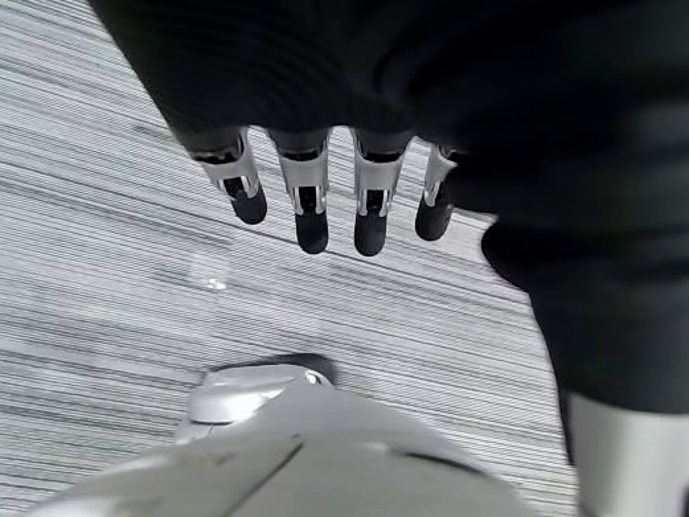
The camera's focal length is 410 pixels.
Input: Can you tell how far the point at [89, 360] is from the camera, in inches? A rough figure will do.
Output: That's 19 inches.
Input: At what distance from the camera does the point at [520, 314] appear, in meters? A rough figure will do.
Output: Depth: 0.64 meters.
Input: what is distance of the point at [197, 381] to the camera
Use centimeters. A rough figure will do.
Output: The point at [197, 381] sits about 51 centimeters away.
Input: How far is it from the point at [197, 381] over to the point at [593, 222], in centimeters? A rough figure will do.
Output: Just about 54 centimeters.
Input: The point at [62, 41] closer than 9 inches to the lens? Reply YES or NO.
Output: NO
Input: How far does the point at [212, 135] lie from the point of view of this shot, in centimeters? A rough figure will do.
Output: Depth: 10 centimeters.
